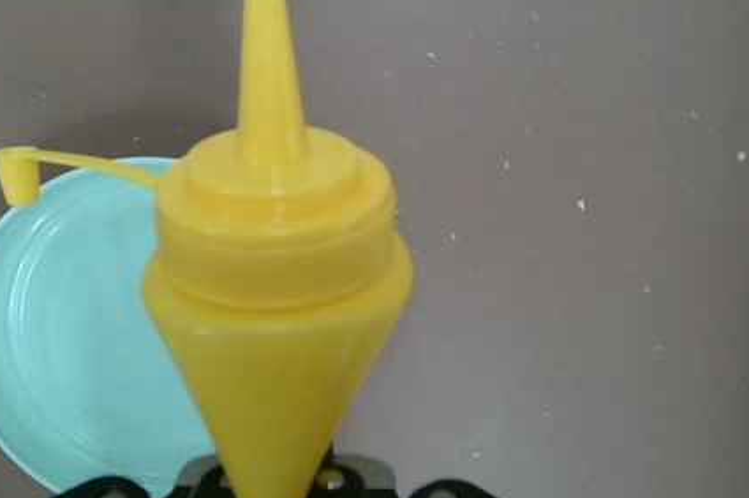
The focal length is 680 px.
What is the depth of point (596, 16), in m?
0.338
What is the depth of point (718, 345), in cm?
37.9
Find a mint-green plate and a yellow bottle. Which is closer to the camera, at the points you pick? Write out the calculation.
Mint-green plate: pixel (73, 380), depth: about 36.3 cm
Yellow bottle: pixel (277, 284), depth: about 9.2 cm
Compare the depths: 9.2 < 36.3
Answer: yellow bottle
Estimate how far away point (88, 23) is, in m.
0.330
